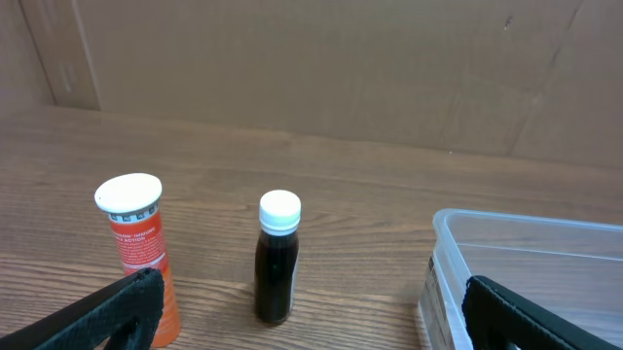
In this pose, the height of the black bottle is 111 mm.
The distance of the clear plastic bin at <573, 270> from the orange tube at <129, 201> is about 355 mm.
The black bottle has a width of 31 mm.
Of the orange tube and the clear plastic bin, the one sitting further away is the clear plastic bin.
